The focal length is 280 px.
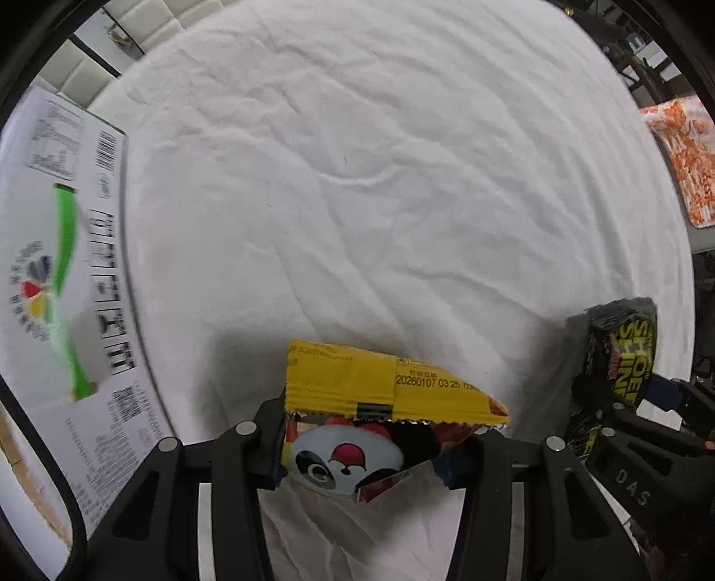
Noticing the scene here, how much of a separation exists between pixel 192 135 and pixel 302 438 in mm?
175

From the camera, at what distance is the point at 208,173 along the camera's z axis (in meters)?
0.124

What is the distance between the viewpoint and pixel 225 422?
12.9cm

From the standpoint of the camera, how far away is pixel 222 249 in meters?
0.126

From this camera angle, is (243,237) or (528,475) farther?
(243,237)

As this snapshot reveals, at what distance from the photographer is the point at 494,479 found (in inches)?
2.01

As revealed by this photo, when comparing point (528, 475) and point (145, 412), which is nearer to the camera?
point (528, 475)

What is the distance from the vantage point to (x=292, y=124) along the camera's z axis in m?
0.120

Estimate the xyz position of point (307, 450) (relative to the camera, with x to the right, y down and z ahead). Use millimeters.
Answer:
(-15, 41, 68)

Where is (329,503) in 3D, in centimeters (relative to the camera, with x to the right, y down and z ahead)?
(-1.8, 11.9, 12.9)

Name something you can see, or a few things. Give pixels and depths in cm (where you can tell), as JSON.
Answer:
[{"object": "white sheet", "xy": [358, 179], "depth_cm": 12.1}, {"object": "white printed carton", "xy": [58, 250]}, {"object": "yellow snack packet", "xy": [384, 393]}]

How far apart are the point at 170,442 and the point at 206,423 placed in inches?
3.28

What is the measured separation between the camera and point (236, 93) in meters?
0.119

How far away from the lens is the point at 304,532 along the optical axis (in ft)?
0.434

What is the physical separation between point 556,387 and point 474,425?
9.1 centimetres

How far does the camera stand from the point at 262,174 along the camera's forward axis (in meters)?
0.123

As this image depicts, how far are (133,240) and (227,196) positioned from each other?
77 millimetres
